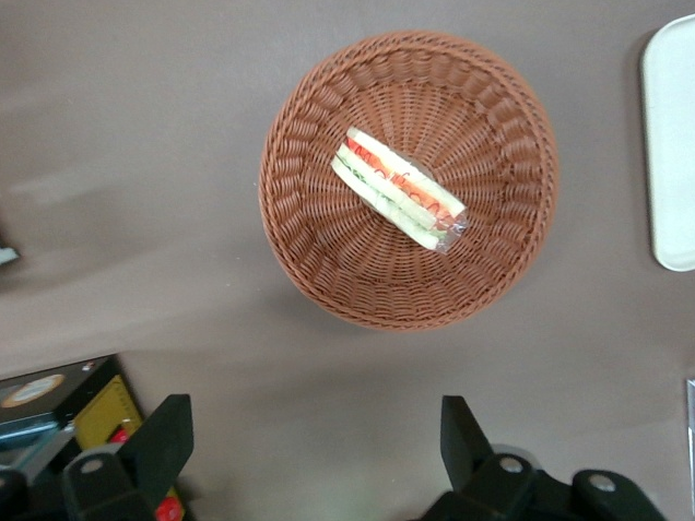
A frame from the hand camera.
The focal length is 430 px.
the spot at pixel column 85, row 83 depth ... 444 mm
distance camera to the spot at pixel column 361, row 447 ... 572 mm
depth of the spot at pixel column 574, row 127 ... 447 mm
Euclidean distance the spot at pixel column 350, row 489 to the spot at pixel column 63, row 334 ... 432 mm
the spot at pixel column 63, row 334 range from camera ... 529 mm
